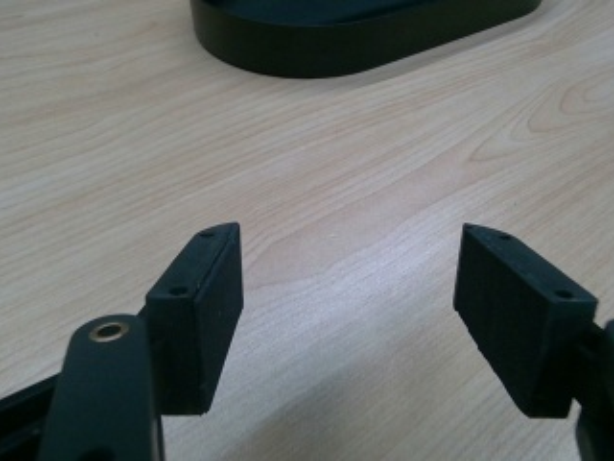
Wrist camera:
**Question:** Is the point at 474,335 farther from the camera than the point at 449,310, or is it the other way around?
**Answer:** Depth comparison of the point at 474,335 and the point at 449,310: the farther is the point at 449,310.

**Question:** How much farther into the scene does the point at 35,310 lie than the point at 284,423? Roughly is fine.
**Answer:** The distance from the camera to the point at 35,310 exceeds that to the point at 284,423 by 23 mm.

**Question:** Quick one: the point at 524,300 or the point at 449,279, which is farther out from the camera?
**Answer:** Of the point at 449,279 and the point at 524,300, the one with the larger depth is the point at 449,279.

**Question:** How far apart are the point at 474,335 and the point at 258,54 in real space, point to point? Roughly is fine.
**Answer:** A string stretched from the point at 474,335 to the point at 258,54 would measure 200 mm.

